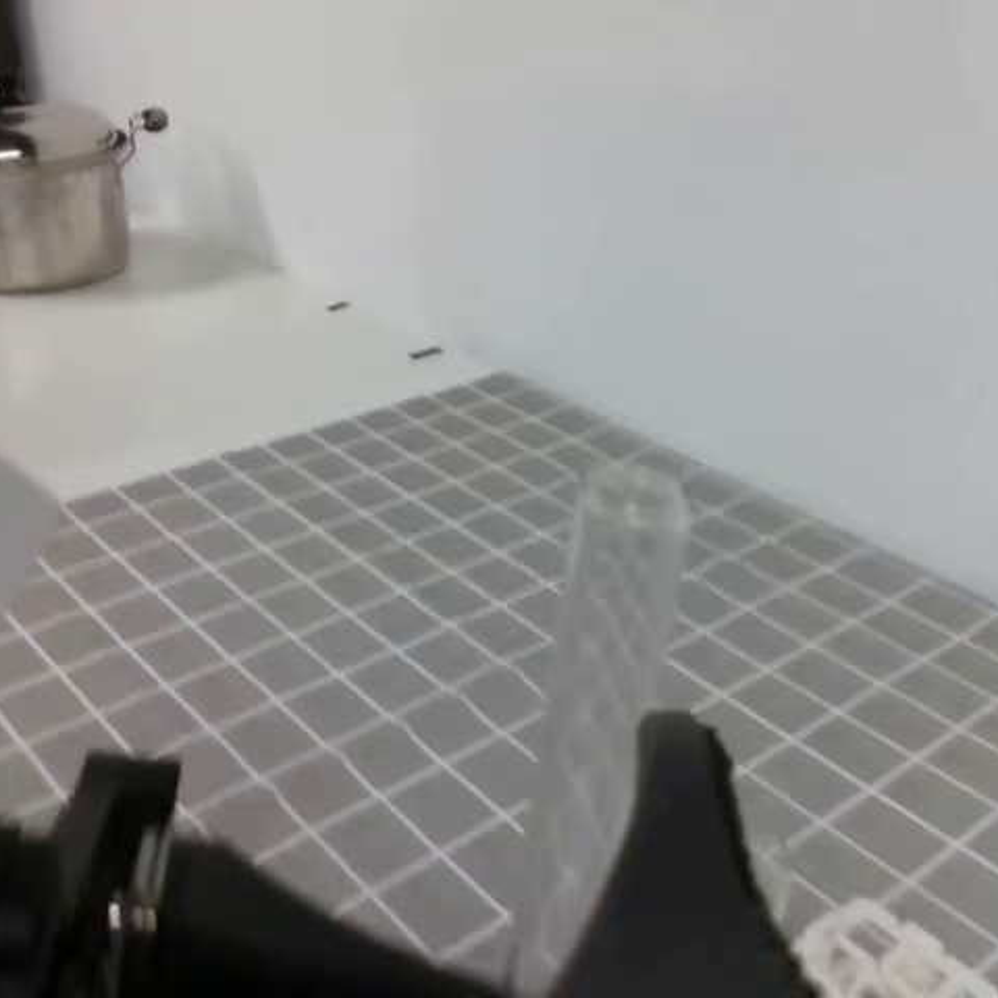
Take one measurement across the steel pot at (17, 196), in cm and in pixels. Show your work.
Actual span ≈ 17.4 cm
Edge pixels: (17, 108), (29, 291)
Span in pixels = √((29 - 17)² + (291 - 108)²) = 183 px
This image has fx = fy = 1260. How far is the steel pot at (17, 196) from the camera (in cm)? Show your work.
Distance from the camera = focal length × actual span / span in pixels = 1260 × 17.4 / 183 = 119.8 cm
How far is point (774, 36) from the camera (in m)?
0.788
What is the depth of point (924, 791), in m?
0.626
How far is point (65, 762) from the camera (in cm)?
62.2
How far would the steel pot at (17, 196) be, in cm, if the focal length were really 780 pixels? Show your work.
Distance from the camera = focal length × actual span / span in pixels = 780 × 17.4 / 183 = 74.2 cm
